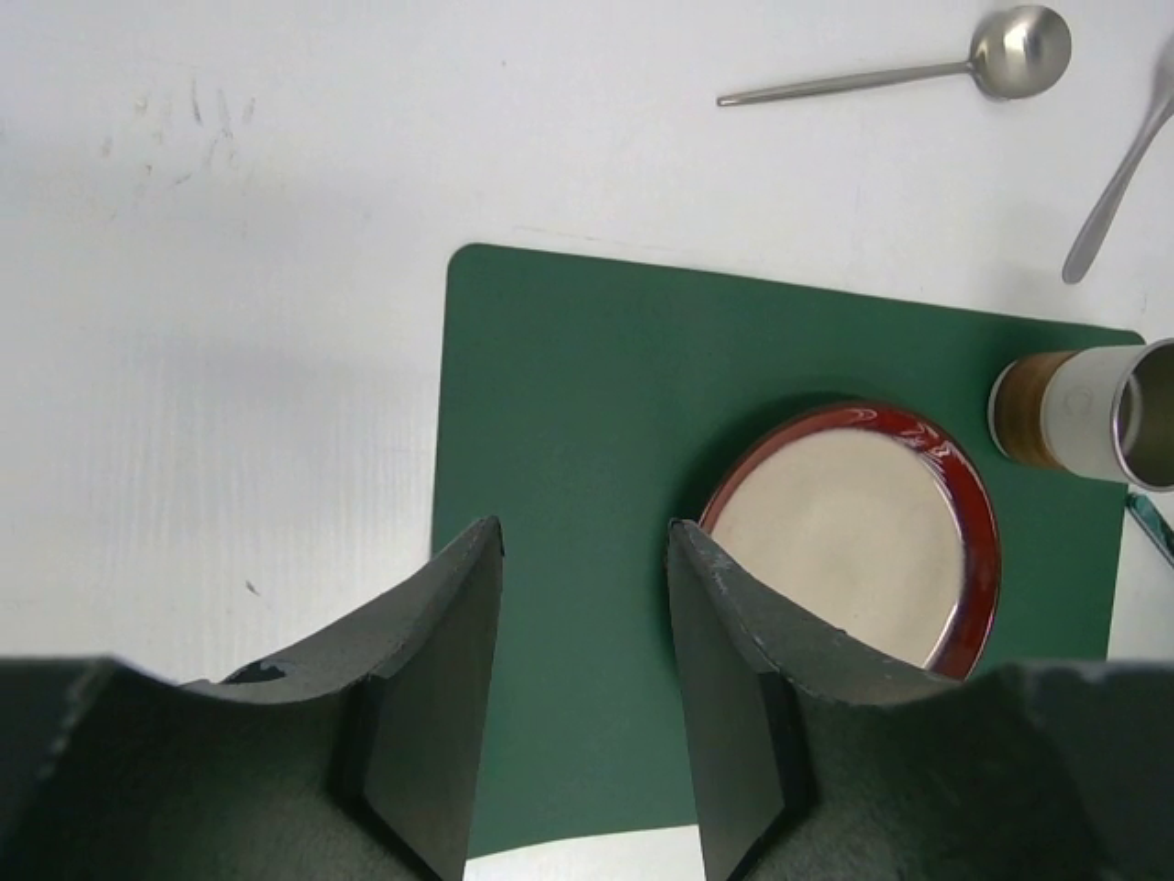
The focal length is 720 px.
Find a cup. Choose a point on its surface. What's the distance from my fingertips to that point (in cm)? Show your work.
Where the fingertips would meet: pixel (583, 535), depth ≈ 14.9 cm
Cup: pixel (1090, 412), depth ≈ 35.9 cm
Ahead = object depth - fingertip depth = 35.9 - 14.9 = 21.0 cm
Right of the fingertips ≈ 25.4 cm
Down from the fingertips ≈ -3.7 cm
Distance = √(ahead² + right² + down²) = √(21.0² + 25.4² + (-3.7)²) = 33.2 cm
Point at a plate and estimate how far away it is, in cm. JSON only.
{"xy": [857, 512], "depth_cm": 39.6}
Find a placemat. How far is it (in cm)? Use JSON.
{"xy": [606, 384], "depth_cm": 35.7}
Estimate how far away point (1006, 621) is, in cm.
44.8
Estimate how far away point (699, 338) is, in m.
0.369
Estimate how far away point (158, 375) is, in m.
0.300
